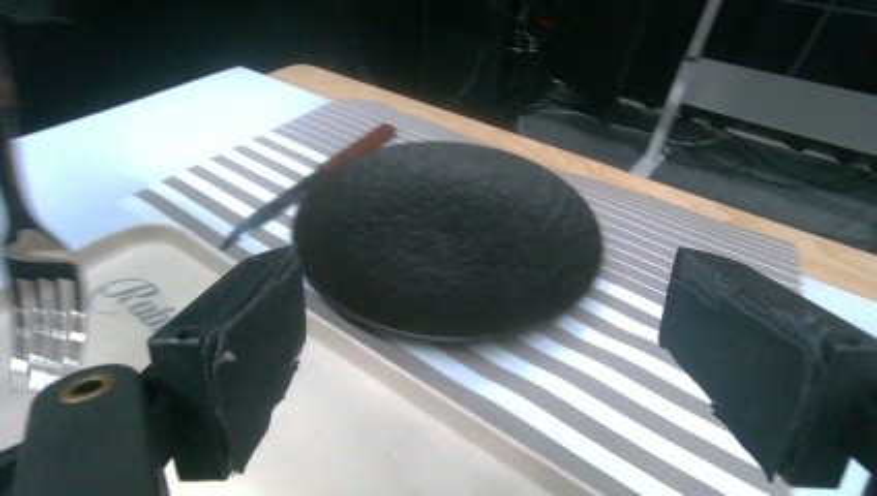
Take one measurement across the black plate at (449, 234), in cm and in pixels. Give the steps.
Actual size ≈ 20.0 cm
Edge pixels: (294, 241), (600, 241)
Size in the image = 600 - 294 = 306 px
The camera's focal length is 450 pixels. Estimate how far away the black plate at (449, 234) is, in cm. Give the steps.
Depth = focal length · actual size / size in the image = 450 · 20.0 / 306 = 29.4 cm
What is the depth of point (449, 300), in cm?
27.0
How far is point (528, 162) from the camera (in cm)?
36.8
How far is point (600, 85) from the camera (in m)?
1.62
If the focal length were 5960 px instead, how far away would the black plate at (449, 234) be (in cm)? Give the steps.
Depth = focal length · actual size / size in the image = 5960 · 20.0 / 306 = 389.5 cm
